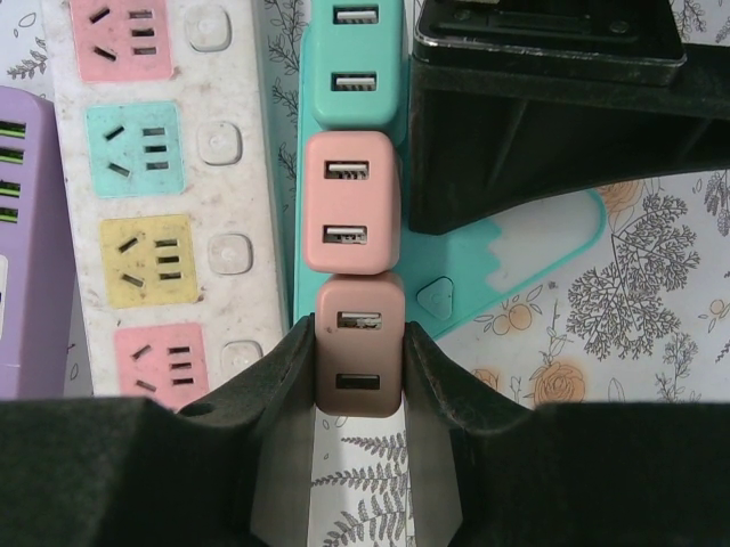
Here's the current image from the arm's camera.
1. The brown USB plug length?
The estimate for the length of the brown USB plug is 40 millimetres.
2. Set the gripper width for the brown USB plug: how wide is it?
The span of the brown USB plug from edge to edge is 22 millimetres.
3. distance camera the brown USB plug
From the lens, the brown USB plug is about 126 millimetres away.
